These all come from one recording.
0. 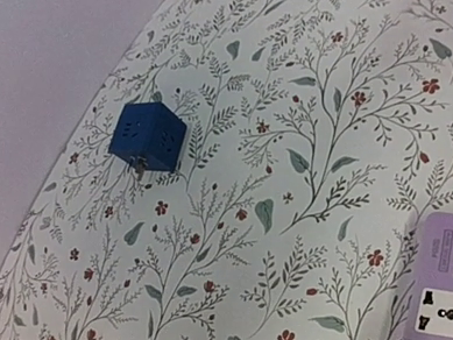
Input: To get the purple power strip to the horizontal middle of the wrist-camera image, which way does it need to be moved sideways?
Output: left
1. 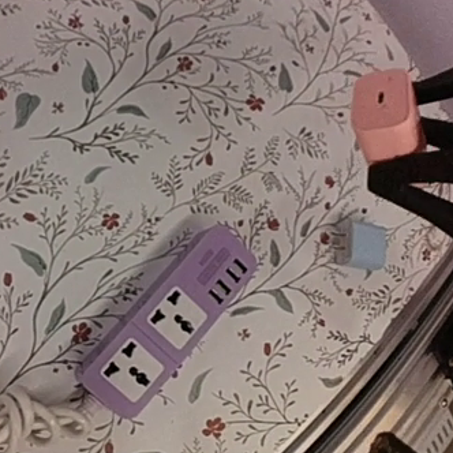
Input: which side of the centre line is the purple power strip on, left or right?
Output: left
